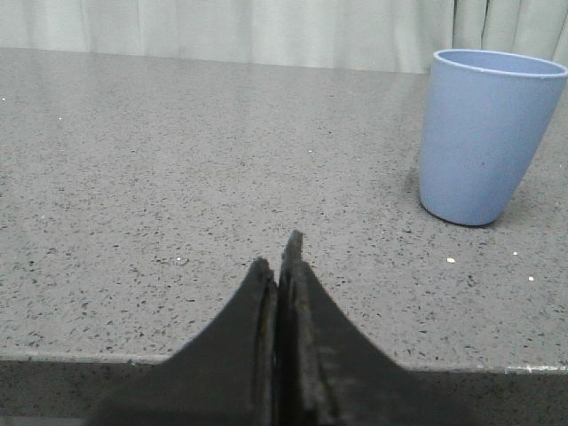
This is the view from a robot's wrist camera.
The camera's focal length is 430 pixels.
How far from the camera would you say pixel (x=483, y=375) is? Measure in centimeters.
19.0 centimeters.
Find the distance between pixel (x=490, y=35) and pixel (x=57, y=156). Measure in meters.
0.696 meters.
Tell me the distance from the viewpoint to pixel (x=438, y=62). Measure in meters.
0.268 meters.
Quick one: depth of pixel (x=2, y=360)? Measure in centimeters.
18.0 centimeters.
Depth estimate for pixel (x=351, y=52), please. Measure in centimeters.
75.0 centimeters.
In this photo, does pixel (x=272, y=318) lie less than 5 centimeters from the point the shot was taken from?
No.
